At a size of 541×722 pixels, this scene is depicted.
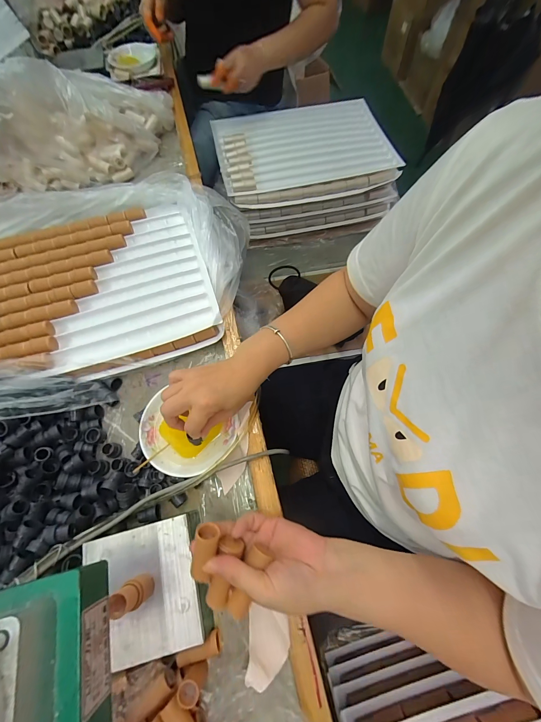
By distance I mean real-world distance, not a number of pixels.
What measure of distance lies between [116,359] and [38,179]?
48.5 cm

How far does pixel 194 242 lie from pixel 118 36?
37.24 inches

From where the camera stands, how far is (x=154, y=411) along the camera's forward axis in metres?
0.429

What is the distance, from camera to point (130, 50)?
2.975ft

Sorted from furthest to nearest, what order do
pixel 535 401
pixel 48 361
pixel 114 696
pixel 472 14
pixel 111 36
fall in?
pixel 472 14 → pixel 111 36 → pixel 48 361 → pixel 114 696 → pixel 535 401

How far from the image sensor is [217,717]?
0.311 metres

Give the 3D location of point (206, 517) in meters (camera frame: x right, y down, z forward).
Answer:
(-0.084, 0.205, 0.386)

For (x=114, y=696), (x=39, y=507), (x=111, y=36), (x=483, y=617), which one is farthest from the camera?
(x=111, y=36)

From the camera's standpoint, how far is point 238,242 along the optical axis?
1.842 ft

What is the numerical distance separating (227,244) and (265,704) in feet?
2.021

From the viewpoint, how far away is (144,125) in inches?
26.56

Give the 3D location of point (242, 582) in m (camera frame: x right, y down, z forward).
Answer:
(-0.024, 0.191, 0.255)

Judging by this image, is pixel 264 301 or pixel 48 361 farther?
pixel 264 301

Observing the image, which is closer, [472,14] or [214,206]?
[214,206]

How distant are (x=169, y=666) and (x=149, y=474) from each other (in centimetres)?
19.7

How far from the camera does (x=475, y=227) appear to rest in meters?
0.201

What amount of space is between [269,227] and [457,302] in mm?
709

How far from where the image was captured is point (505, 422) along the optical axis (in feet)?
0.612

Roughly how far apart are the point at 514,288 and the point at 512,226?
0.039 metres

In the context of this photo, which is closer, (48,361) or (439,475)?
(439,475)

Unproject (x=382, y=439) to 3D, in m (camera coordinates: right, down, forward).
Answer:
(0.107, 0.075, 0.281)

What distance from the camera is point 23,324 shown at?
1.521 ft

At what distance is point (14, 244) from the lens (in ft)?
1.735
